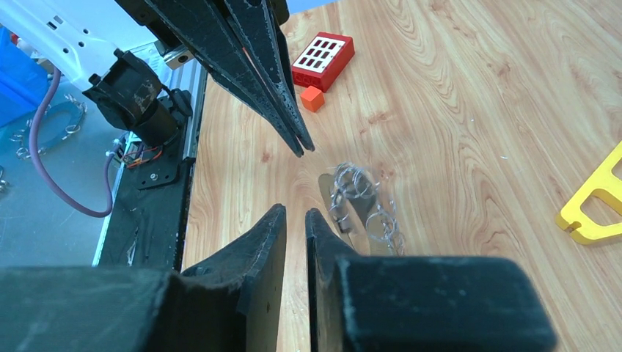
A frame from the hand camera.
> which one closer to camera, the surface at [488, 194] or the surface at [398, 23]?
surface at [488, 194]
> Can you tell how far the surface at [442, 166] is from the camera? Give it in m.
0.379
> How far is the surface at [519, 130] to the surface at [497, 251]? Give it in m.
0.160
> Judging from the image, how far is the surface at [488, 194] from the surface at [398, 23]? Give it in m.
0.343
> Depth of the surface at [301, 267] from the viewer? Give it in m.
0.359
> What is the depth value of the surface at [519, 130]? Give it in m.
0.378
